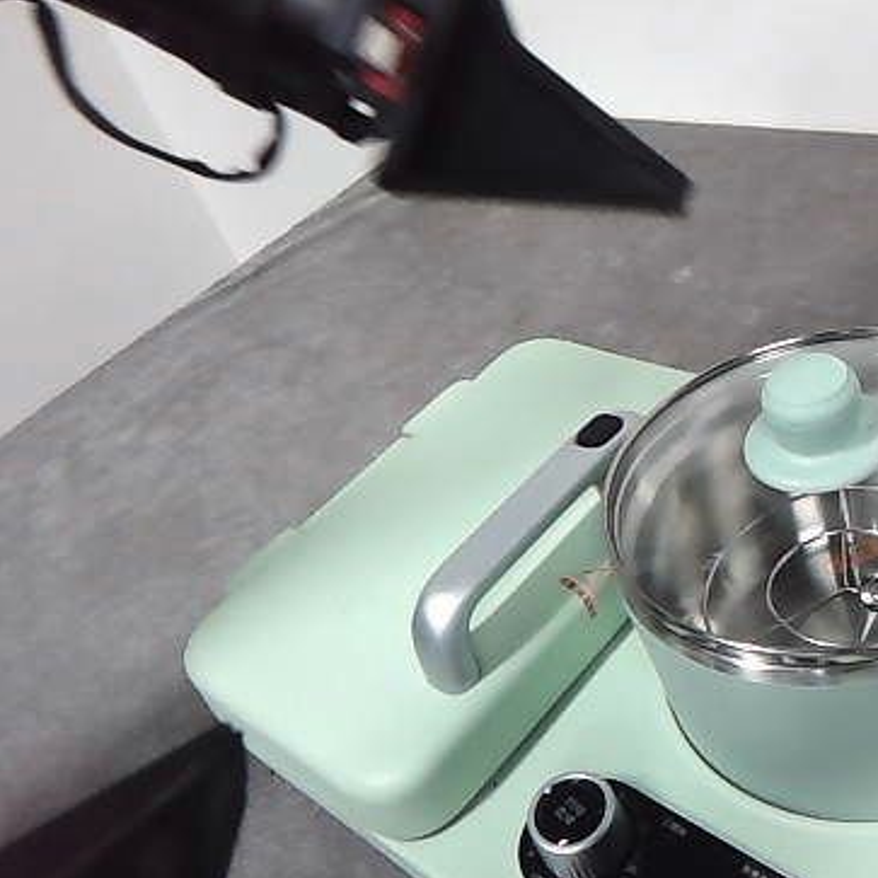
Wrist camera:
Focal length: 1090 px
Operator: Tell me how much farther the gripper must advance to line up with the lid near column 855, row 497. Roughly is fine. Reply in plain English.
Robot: About 9 in along the axis.
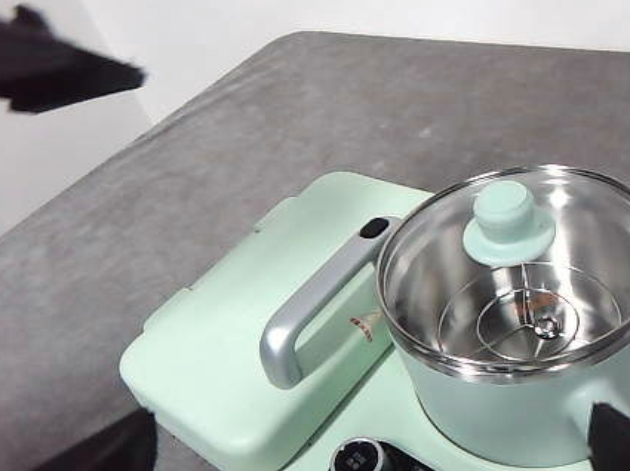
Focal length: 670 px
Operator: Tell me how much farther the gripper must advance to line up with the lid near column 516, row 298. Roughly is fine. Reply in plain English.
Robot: About 10 in along the axis.
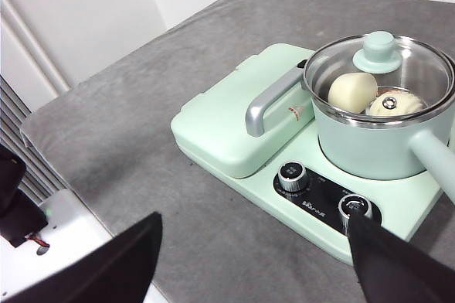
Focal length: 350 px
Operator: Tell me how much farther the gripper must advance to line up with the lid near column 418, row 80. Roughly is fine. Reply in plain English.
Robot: About 12 in along the axis.
